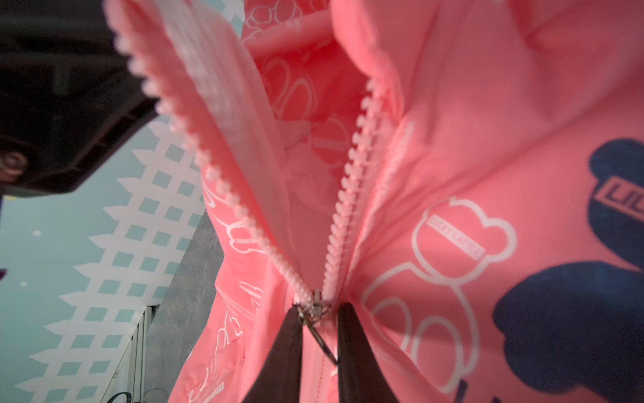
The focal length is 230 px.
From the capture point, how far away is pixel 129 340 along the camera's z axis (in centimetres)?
52.6

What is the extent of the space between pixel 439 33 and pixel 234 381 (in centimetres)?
27.2

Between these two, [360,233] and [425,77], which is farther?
[360,233]

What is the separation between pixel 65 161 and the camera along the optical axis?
7.8 cm

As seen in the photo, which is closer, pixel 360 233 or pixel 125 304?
pixel 360 233

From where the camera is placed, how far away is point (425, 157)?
63 mm

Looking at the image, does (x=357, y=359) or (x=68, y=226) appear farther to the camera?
(x=68, y=226)

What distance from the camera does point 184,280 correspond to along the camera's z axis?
1.367 ft

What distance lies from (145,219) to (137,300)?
7.15 inches

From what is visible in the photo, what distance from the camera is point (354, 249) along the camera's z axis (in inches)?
3.59

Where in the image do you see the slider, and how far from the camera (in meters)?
[316,302], 0.095 meters

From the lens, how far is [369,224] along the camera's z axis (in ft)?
0.270

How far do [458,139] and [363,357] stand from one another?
0.064 metres

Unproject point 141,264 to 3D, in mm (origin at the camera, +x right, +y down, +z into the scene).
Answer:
(-403, 131, 501)

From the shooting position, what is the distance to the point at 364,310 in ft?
0.384

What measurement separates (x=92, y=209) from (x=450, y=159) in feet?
1.977

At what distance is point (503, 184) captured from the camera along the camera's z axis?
7.8 cm

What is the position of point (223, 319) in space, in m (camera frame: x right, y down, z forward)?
(-0.109, 0.121, 0.252)
